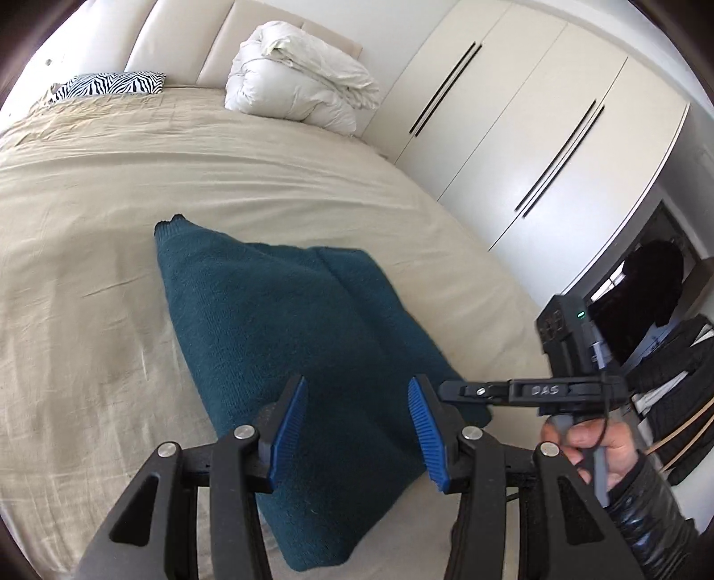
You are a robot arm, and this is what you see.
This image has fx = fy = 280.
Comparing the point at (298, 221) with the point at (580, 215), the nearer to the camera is the point at (298, 221).
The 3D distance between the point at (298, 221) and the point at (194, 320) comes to 11.0 in.
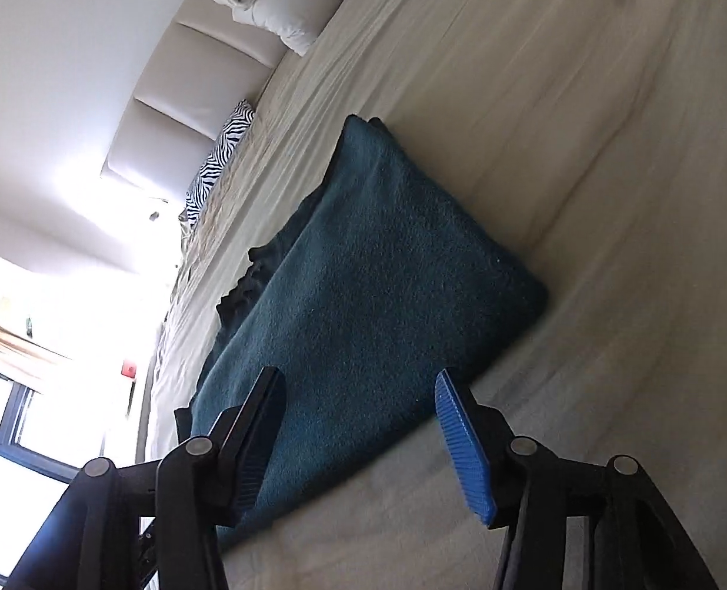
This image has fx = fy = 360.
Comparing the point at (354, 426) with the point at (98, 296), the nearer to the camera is the point at (354, 426).
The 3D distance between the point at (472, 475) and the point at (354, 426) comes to 4.4 in.
